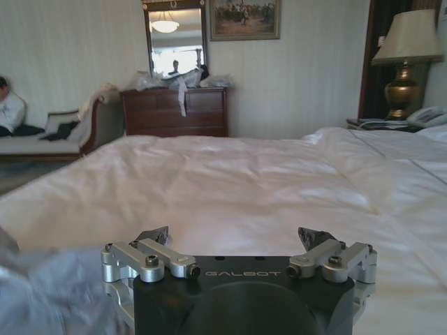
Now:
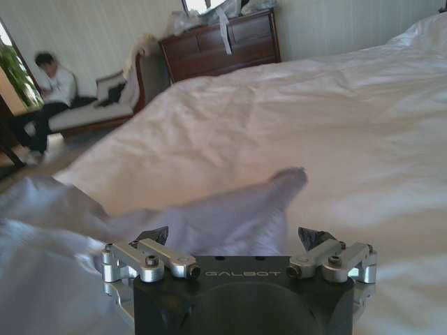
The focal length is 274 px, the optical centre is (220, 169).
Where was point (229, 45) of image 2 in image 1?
[184, 109]
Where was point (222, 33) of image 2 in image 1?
[180, 98]
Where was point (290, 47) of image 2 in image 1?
[238, 121]
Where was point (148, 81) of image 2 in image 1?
[102, 125]
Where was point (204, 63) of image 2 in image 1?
[159, 120]
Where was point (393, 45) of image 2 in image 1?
[304, 141]
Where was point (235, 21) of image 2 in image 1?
[193, 91]
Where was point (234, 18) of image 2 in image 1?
[192, 88]
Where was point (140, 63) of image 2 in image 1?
[97, 108]
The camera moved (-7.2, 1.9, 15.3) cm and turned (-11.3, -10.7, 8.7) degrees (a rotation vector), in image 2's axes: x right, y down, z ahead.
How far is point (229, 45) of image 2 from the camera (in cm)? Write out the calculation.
Same point in image 1: (184, 109)
Lens distortion: small
Corrected for the turn = (184, 109) rotated by (11.3, 10.7, -8.7) degrees = (221, 53)
Parallax in x = 221 − 229 = -8 px, too small to triangulate
Estimated depth ≈ 264.6 cm
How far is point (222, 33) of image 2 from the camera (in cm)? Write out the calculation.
Same point in image 1: (180, 98)
Lens distortion: small
Corrected for the turn = (180, 98) rotated by (11.3, 10.7, -8.7) degrees = (215, 41)
Parallax in y = 41 − 33 = 8 px, too small to triangulate
Estimated depth ≈ 259.2 cm
